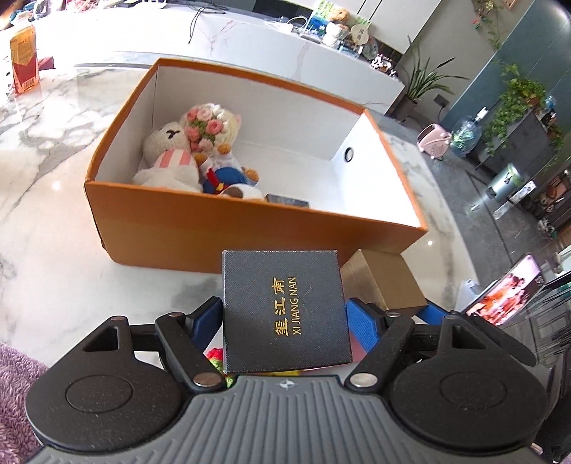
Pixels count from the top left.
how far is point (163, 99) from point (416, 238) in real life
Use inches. 13.5 in
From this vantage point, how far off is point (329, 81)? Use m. 1.549 m
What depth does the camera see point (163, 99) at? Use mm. 284 mm
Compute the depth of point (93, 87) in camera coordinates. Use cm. 33.2 cm
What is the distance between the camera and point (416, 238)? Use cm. 24.6 cm
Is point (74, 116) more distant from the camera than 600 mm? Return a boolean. False
